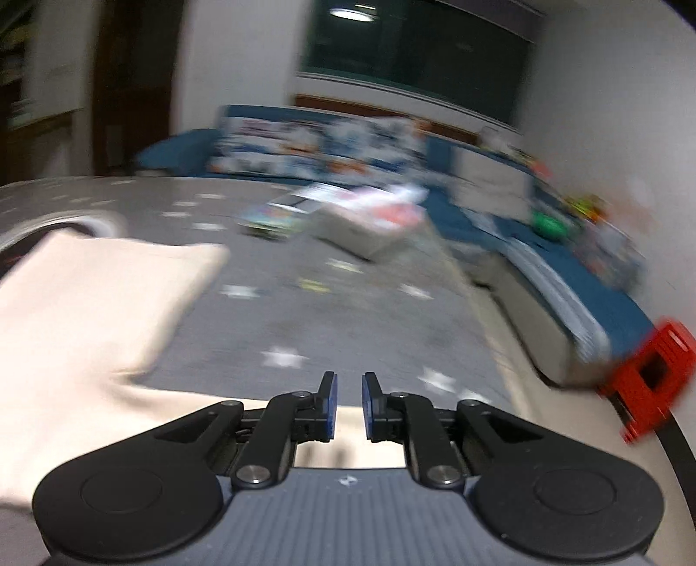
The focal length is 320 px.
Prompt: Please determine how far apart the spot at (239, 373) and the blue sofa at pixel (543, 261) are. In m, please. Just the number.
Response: 1.563

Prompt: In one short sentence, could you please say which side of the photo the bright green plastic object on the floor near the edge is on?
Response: The plastic object on the floor is on the right side, but it is red rather than green.

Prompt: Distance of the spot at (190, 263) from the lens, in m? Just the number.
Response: 0.307

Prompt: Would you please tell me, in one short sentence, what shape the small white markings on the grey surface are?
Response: They are star-shaped.

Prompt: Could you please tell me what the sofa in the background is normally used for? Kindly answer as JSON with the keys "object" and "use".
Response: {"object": "sofa", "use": "sitting or lounging on"}

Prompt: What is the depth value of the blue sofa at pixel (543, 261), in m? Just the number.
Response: 1.371

